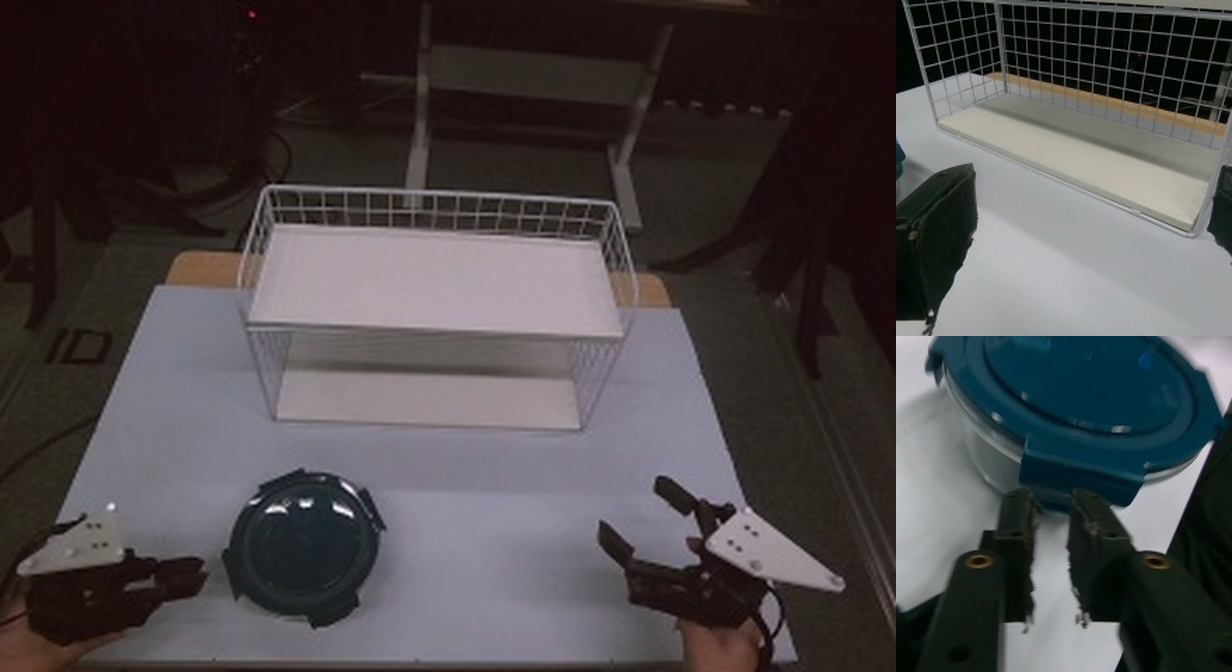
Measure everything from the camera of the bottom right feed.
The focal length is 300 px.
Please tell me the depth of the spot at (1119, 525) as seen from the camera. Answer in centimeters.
8.6 centimeters

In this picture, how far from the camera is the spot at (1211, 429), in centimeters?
16.1 centimeters

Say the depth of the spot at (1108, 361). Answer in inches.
6.6 inches

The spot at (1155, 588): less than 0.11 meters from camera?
yes

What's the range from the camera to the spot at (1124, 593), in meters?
0.075 meters

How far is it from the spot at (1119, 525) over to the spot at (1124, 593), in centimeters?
1.9 centimeters

